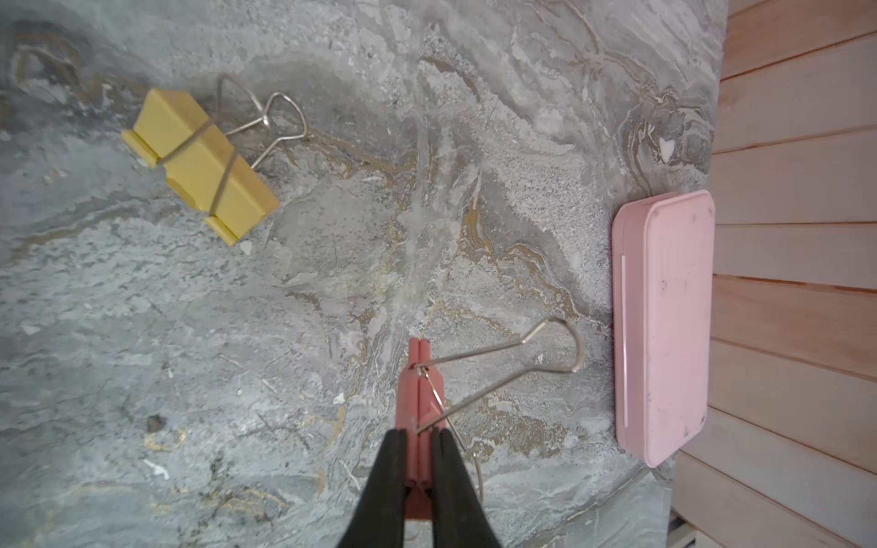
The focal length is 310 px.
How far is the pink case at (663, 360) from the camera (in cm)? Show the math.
Real span ≈ 20.4 cm
Edge pixels: (663, 194), (663, 460)
Span in the image = 460 − 194 = 266 px
Depth = focal length × real span ÷ span in the image = 310 × 20.4 ÷ 266 = 23.8 cm
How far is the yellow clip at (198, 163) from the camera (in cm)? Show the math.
Real span ≈ 2.8 cm
Edge pixels: (173, 189), (225, 136)
Span in the image = √((225 − 173)² + (189 − 136)²) = 74 px
Depth = focal length × real span ÷ span in the image = 310 × 2.8 ÷ 74 = 11.7 cm
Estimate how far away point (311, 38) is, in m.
0.14
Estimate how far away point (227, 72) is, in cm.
12.9
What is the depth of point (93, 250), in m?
0.12
